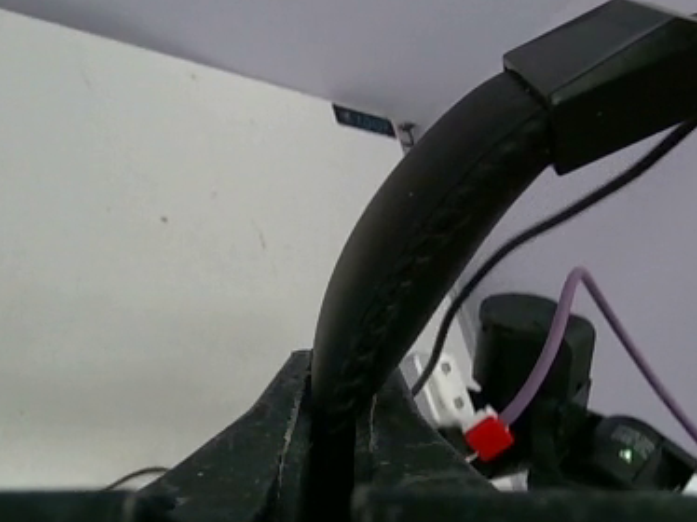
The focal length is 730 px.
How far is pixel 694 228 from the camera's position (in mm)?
794

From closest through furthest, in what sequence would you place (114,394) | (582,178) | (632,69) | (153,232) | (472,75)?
(632,69), (114,394), (153,232), (582,178), (472,75)

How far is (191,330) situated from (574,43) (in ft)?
2.06

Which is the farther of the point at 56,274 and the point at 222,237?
the point at 222,237

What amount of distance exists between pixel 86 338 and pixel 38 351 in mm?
43

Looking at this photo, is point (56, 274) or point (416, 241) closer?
point (416, 241)

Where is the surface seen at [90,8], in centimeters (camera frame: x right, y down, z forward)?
(-26.1, -25.6, 75.7)

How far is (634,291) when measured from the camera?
2.755 ft

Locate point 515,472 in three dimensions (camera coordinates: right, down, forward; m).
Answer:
(0.105, 0.133, 0.453)

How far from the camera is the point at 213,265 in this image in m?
0.75

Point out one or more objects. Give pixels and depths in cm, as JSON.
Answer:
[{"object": "headband", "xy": [388, 263], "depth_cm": 10.6}]

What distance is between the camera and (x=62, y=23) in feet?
2.51

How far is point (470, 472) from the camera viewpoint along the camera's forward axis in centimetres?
8.6

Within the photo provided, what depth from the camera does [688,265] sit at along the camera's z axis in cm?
79.5

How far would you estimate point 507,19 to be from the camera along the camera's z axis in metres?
0.92

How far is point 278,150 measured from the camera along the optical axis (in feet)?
2.93

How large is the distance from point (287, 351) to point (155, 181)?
21.9 cm

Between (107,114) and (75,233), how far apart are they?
152 millimetres
